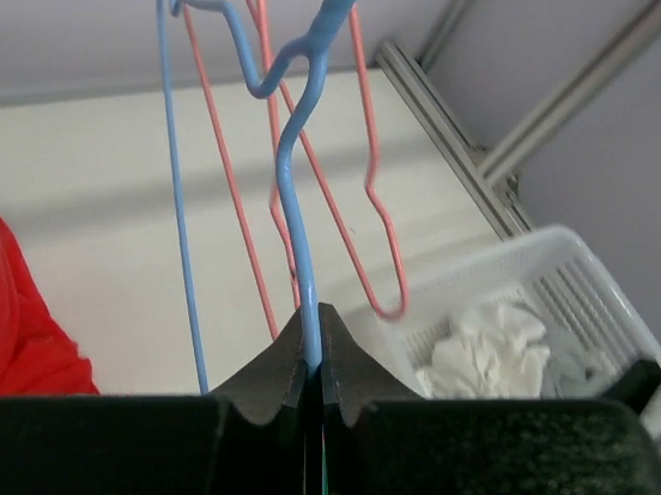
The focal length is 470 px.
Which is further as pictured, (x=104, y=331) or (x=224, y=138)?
(x=224, y=138)

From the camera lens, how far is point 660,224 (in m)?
0.632

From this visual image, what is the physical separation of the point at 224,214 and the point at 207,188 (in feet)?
0.145

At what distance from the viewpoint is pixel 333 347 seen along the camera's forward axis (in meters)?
0.104

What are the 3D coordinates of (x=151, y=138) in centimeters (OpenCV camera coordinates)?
(-23.7, -14.5, 61.9)

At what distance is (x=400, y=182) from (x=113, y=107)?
423 mm

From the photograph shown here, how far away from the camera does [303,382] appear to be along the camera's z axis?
8.7 cm

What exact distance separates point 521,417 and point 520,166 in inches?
28.79

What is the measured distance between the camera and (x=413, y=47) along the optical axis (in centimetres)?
90.0

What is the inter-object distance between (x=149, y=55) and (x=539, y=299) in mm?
653

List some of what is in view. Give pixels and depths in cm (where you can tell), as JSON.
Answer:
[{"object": "white plastic basket", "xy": [582, 275], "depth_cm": 63.1}, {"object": "crumpled white cloth", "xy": [486, 353], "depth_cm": 61.9}, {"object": "blue hanger", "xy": [295, 203]}]

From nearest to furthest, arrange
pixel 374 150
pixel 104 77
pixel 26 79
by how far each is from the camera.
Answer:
pixel 26 79 → pixel 104 77 → pixel 374 150

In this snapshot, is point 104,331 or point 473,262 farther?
point 473,262

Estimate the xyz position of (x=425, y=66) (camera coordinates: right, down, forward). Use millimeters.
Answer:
(187, -356, 932)

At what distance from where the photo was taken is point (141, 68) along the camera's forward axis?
659mm

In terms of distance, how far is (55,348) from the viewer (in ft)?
1.387

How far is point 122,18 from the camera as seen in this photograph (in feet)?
1.917

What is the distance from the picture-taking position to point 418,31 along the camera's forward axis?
0.870m
